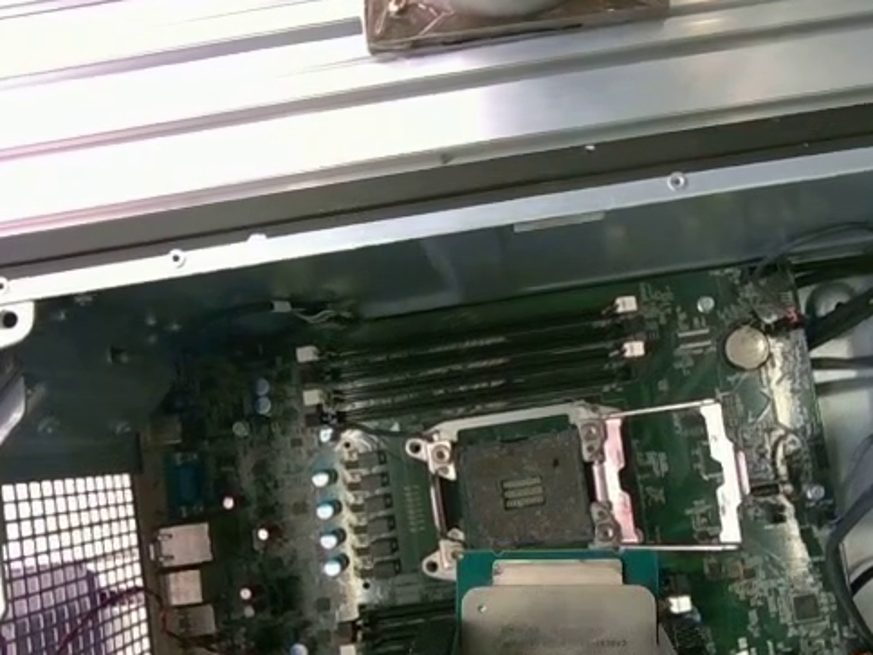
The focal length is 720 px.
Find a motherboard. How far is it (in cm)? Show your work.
Location: (345, 457)
Endpoints: (155, 558), (830, 490)
Apparent size = √((830 − 155)² + (558 − 490)²) = 678 px
Real size ≈ 30.4 cm
Distance from the camera = focal length × real size ÷ apparent size = 720 × 30.4 ÷ 678 = 32.3 cm
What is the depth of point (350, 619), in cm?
31.7
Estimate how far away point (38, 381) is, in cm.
21.9
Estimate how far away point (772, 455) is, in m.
0.333
